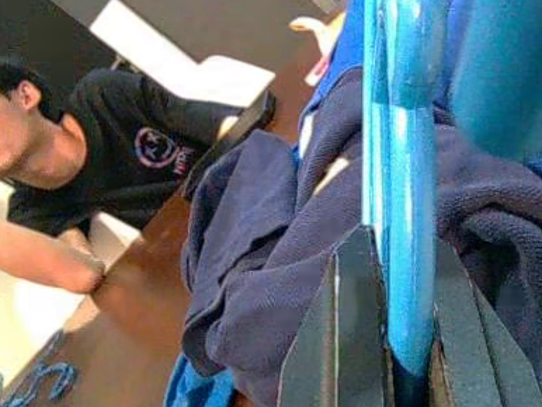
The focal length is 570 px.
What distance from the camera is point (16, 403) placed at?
2.879 feet

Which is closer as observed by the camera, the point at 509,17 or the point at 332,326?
the point at 509,17

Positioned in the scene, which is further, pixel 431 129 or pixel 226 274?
pixel 226 274

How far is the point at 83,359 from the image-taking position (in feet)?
2.45

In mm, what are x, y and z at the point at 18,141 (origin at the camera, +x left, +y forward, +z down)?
(415, 985, -106)

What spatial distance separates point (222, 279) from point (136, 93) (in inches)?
31.86

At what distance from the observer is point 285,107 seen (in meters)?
0.69

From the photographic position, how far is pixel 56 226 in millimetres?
1053

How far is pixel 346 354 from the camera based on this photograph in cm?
7.3

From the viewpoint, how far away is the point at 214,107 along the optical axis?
1.07m

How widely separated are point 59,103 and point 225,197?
80.8cm

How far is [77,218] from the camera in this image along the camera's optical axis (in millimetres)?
1058

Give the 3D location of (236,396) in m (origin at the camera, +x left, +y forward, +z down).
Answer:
(0.020, 0.350, 0.114)

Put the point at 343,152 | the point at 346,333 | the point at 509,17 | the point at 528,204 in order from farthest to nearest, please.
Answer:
the point at 343,152 → the point at 528,204 → the point at 346,333 → the point at 509,17

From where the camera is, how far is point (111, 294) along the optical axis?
0.85m

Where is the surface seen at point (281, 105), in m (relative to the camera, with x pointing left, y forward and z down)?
(-0.012, 0.715, -0.124)

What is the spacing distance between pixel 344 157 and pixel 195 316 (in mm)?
132

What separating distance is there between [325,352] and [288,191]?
0.23 m

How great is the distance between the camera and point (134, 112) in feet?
3.48

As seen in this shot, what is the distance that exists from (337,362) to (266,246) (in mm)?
223

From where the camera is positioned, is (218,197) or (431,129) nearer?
(431,129)

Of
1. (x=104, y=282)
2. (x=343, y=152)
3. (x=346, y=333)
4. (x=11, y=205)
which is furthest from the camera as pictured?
(x=11, y=205)

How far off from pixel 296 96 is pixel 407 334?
62.4cm
